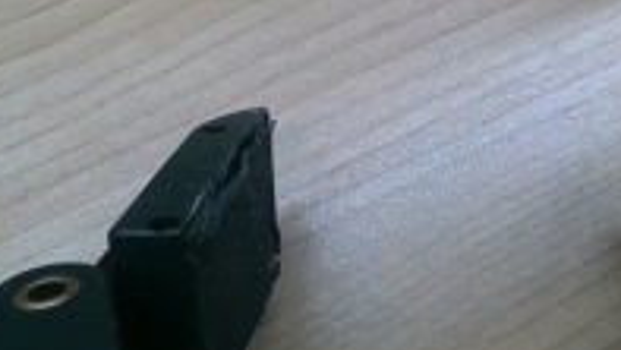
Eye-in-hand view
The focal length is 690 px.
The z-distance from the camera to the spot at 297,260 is 11.0 cm.
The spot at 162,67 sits 13.0 cm from the camera.
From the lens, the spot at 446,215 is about 11.0 cm away.
